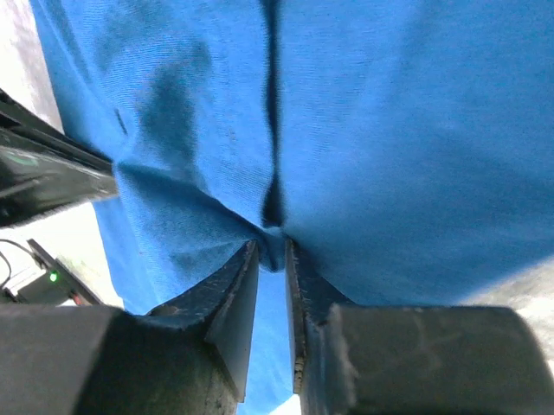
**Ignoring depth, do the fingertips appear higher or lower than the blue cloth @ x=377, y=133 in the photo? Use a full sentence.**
The fingertips are lower in the photo.

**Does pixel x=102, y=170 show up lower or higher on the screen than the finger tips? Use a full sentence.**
Pixel x=102, y=170 is higher in the image.

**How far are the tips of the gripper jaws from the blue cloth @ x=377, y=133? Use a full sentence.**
The gap from the gripper tips to the blue cloth is around 7.0 centimetres.

